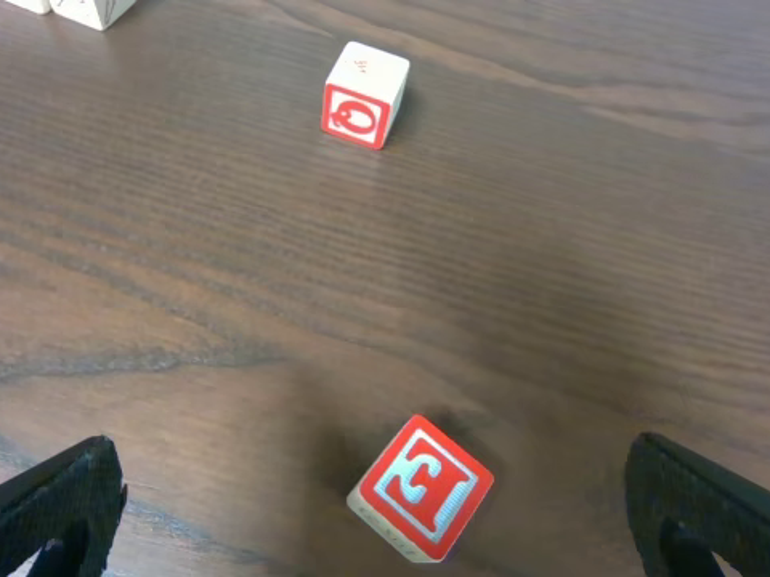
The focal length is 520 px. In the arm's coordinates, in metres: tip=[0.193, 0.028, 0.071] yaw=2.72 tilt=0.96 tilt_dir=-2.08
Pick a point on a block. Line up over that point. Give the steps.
Block: pixel (425, 483)
Where the gripper would land: (331, 523)
Offset right in the image ≈ 0.025 m
Offset up in the image ≈ 0.009 m
Image right, in the arm's axes = (cos(yaw), sin(yaw)) = (cos(2.72), sin(2.72)) = (-0.912, 0.409)
Image up, in the arm's axes = (-sin(yaw), cos(yaw)) = (-0.409, -0.912)
Move = offset right × image right + offset up × image up = 0.025 × (-0.912, 0.409) + 0.009 × (-0.409, -0.912) = (-0.026, 0.002) m
New position = tip + move = (0.193, 0.028) + (-0.026, 0.002) = (0.167, 0.030) m
Length of the move = √((-0.026)² + 0.002²) = 0.026 m
Lined up before the move (within 0.02 m)? 0.026 ≥ 0.02, so no
